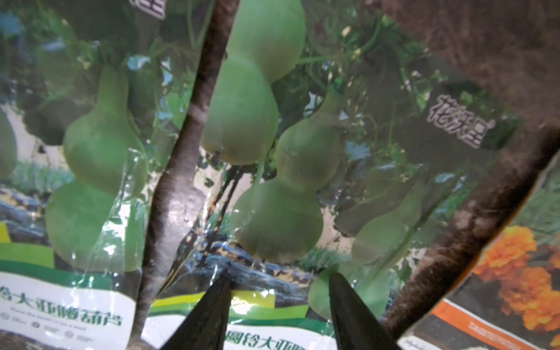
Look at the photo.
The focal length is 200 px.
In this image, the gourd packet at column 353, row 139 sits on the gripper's right.
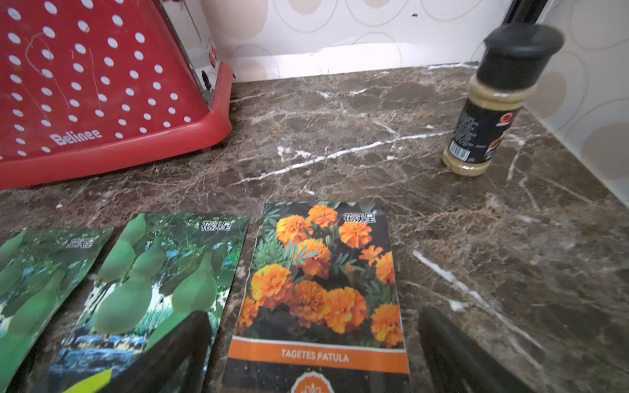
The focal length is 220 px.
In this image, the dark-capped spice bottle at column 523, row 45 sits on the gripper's right.
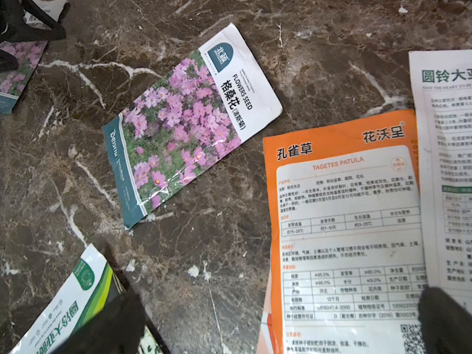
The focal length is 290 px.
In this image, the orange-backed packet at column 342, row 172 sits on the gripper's right.
